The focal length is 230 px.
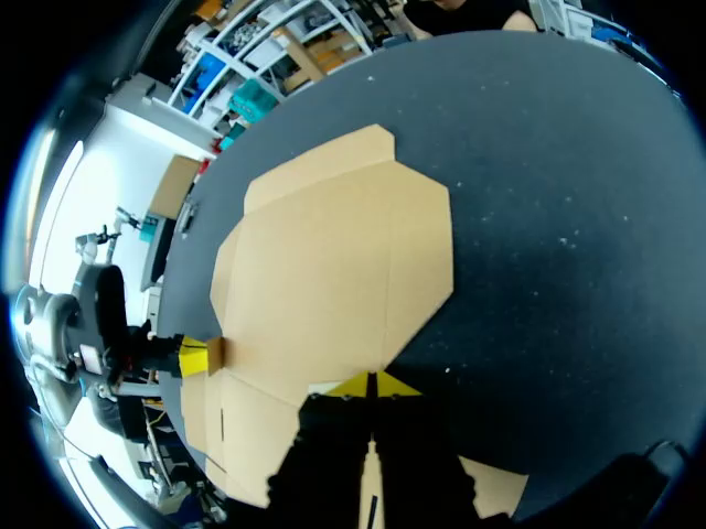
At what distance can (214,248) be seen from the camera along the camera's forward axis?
0.912 ft

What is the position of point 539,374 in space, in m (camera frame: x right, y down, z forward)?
(0.080, 0.043, 0.080)

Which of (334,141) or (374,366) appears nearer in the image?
(374,366)

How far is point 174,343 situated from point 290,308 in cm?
13.5

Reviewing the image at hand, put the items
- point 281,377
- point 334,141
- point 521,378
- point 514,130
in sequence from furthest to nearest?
point 334,141
point 281,377
point 514,130
point 521,378

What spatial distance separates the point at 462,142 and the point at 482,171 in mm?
29

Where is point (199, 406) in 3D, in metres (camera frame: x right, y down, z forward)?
(-0.222, 0.161, 0.209)

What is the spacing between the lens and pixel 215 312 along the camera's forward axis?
0.746 ft

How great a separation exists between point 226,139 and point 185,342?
2.735m

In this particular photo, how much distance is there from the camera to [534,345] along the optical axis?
0.278 feet

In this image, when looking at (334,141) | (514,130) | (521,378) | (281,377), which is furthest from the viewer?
(334,141)

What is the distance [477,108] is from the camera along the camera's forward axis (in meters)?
0.124

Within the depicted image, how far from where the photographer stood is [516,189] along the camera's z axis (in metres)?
0.103

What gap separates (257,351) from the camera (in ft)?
0.572

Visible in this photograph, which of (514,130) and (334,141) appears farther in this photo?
(334,141)

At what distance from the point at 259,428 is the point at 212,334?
0.444 ft

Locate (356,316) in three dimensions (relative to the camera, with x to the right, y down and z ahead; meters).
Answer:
(-0.007, 0.020, 0.133)

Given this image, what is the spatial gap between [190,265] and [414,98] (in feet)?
1.429

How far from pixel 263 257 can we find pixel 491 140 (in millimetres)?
207

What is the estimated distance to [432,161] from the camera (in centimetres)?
13.3

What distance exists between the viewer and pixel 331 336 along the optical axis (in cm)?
13.9

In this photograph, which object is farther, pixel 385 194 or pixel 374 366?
pixel 385 194

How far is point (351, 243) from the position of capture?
14.7 cm
